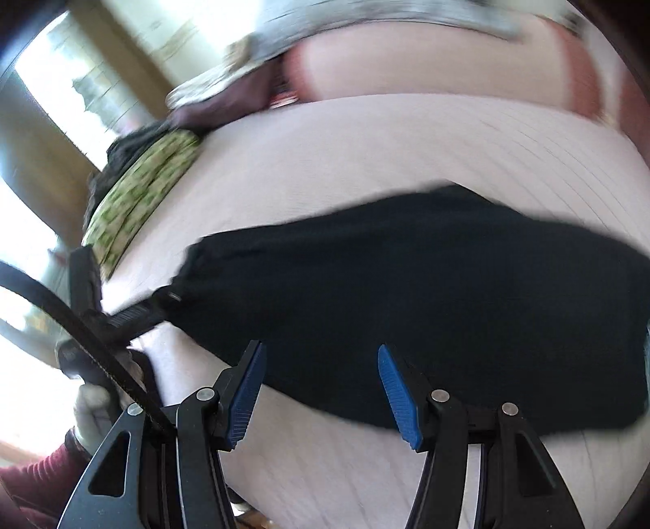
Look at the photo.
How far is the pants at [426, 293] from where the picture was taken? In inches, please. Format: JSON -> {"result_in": 8.2}
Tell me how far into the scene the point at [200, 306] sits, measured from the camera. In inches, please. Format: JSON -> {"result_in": 11.1}
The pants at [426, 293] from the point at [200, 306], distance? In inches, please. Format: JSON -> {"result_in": 10.1}
